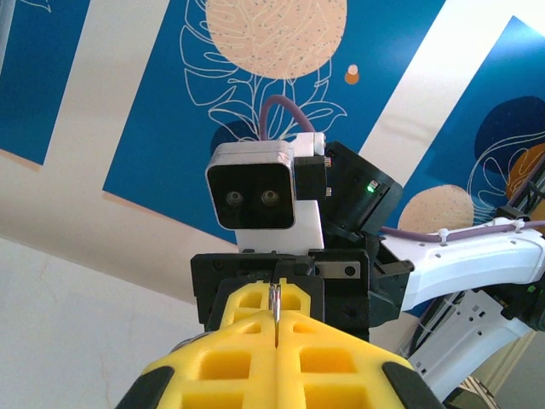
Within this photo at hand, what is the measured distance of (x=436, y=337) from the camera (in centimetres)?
44.5

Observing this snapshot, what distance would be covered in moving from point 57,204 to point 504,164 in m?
0.909

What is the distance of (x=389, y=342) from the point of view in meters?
0.835

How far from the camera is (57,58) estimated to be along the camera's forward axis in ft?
1.834

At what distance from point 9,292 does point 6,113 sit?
1.021 feet

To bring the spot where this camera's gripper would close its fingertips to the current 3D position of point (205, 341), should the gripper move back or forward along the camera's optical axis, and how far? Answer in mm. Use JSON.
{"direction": "back", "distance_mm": 20}

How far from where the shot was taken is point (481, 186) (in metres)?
0.709

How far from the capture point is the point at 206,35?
1.859 ft

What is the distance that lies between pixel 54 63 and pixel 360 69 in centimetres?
53.1

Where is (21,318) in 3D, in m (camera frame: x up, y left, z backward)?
(-0.163, 0.360, -0.474)

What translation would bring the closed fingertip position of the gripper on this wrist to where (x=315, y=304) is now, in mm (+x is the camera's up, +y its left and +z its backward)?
(-10, -17, -57)

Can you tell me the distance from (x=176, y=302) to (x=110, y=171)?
283 mm

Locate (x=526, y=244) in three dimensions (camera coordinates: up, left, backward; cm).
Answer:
(-4.3, -26.9, -35.2)

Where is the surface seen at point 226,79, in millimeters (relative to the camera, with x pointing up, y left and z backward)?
(221, 84, -594)

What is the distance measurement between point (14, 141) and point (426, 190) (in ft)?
2.625

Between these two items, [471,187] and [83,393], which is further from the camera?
[471,187]

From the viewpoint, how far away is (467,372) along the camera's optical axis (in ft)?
1.356

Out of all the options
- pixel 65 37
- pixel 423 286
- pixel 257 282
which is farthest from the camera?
pixel 65 37

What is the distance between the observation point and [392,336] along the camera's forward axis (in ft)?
2.717

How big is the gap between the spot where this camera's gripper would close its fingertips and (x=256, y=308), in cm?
6.8

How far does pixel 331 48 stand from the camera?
59.1 centimetres

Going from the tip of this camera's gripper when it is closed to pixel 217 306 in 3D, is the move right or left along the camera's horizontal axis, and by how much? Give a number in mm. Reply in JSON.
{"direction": "left", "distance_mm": 27}

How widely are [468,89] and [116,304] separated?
0.760 meters

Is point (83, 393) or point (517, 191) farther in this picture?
point (517, 191)

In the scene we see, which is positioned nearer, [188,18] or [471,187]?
[188,18]

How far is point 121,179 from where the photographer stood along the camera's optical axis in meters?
0.639

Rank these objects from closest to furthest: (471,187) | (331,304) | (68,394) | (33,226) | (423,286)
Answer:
(331,304) < (423,286) < (68,394) < (33,226) < (471,187)
